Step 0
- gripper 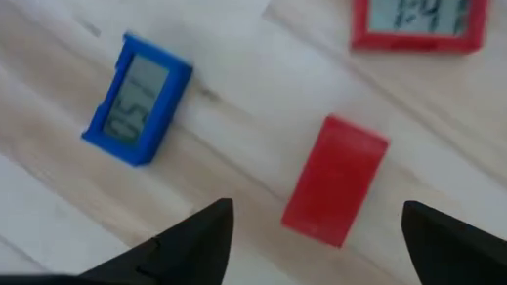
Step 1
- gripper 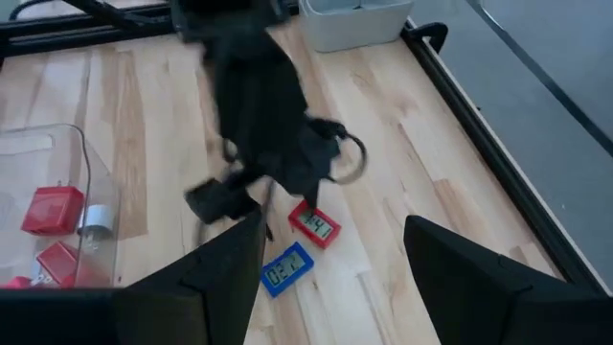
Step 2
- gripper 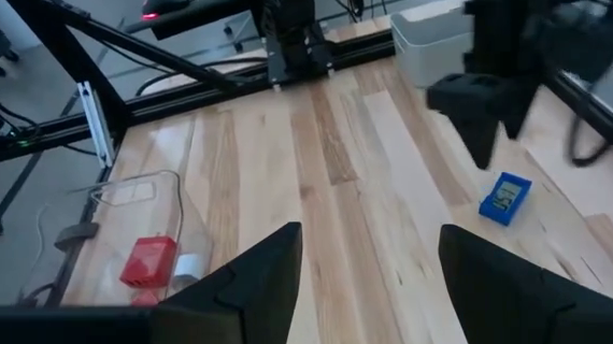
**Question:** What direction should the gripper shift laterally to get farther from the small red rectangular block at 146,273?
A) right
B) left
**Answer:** A

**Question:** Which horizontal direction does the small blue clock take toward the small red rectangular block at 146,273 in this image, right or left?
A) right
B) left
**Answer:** B

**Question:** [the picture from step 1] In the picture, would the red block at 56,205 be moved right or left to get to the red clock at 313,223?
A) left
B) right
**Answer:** B

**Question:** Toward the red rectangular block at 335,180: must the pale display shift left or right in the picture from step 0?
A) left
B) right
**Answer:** B

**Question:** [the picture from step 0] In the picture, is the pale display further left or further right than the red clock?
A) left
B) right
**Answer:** A

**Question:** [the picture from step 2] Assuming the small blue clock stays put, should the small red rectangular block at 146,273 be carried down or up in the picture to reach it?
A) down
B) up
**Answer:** B

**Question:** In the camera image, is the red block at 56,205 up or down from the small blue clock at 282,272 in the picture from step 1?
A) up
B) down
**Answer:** A

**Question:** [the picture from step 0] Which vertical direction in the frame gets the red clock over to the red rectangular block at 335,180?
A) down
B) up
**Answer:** A

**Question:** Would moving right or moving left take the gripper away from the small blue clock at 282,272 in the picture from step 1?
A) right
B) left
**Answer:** A

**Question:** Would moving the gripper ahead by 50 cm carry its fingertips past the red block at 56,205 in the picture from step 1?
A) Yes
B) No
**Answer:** A

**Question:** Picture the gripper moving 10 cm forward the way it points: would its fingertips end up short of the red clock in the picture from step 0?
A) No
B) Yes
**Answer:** A

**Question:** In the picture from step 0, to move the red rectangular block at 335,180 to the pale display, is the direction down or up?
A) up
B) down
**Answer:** A

